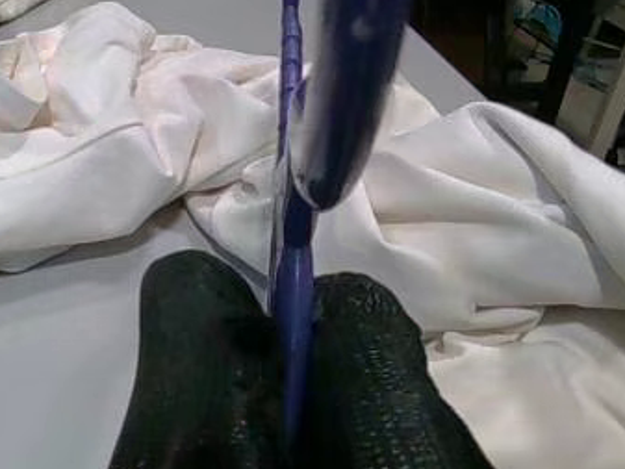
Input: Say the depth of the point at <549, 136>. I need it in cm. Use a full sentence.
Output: Relative to the camera, the point at <549, 136> sits at a depth of 24.6 cm.
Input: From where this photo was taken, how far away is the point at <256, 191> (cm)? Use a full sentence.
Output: Seen from the camera, the point at <256, 191> lies at a depth of 28.7 cm.
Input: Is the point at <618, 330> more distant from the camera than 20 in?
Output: no
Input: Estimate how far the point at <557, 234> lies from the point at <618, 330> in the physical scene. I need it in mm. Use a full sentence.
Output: The real-world distance between the point at <618, 330> and the point at <557, 234> is approximately 39 mm.
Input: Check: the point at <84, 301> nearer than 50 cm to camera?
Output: yes
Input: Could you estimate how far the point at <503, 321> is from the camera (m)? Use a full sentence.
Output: From where the picture was taken, the point at <503, 321> is about 0.240 m away.
